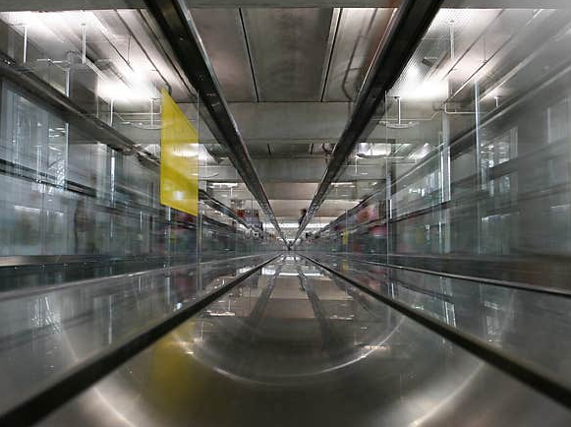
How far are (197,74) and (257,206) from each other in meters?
14.4

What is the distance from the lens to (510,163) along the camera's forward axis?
163 inches

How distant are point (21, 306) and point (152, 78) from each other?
4280 mm

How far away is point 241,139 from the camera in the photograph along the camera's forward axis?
793 cm

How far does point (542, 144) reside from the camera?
3810mm

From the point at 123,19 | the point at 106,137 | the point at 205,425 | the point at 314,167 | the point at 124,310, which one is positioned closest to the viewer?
the point at 205,425

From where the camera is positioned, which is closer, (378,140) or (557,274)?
(557,274)

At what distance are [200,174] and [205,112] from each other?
5.07ft

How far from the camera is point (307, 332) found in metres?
1.30

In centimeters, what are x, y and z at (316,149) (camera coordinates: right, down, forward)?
(110, -220, 1324)

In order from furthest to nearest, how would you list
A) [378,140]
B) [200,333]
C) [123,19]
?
1. [378,140]
2. [123,19]
3. [200,333]

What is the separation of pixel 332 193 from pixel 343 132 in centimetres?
766

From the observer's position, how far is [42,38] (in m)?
4.93

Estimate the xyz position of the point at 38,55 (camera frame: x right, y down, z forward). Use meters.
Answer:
(-3.19, -2.03, 5.05)

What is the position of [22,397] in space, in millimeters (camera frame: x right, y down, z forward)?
(-433, 304, 615)

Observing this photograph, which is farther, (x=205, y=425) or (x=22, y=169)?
(x=22, y=169)

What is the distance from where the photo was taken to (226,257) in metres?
12.5

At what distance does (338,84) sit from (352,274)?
203 inches

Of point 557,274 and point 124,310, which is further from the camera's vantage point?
point 557,274

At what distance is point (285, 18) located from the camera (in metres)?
5.67

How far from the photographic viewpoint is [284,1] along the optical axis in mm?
4233

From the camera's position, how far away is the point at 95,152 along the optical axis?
5.88 metres

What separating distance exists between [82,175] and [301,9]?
4026 mm
